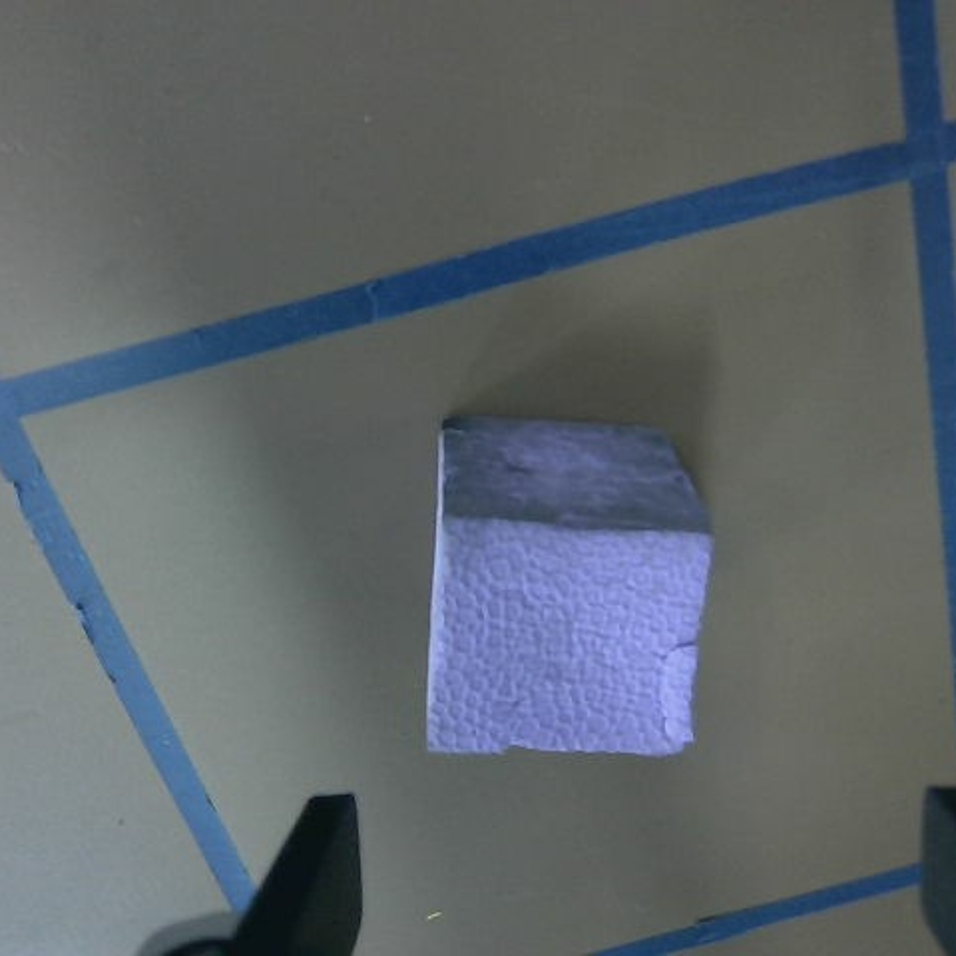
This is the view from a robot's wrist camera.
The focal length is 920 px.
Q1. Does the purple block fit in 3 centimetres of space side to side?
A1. No

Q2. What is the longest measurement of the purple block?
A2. Approx. 8.2 centimetres

